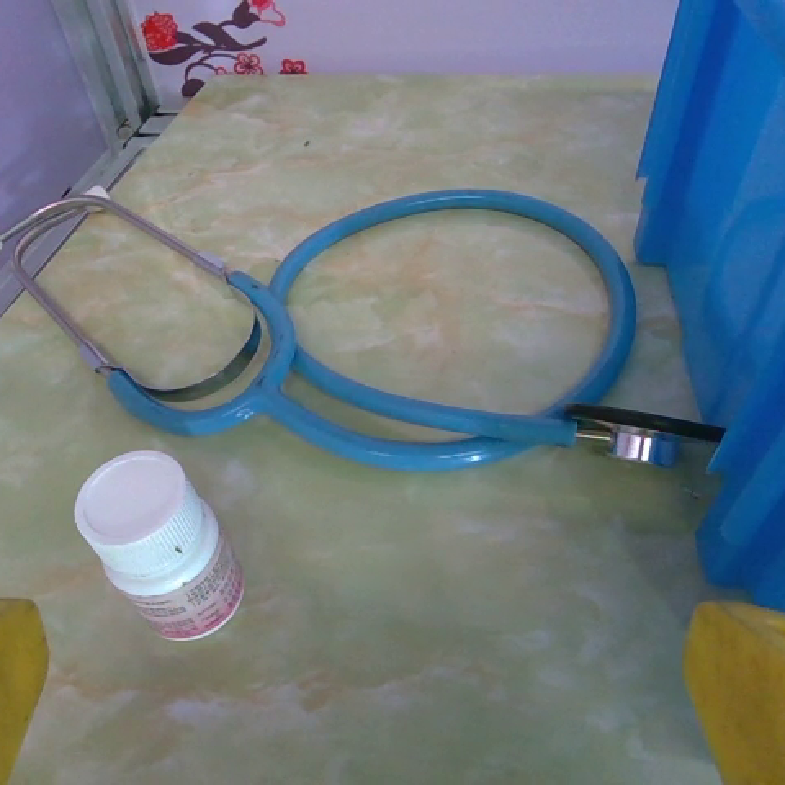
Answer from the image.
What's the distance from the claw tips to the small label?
roughly 8.1 centimeters
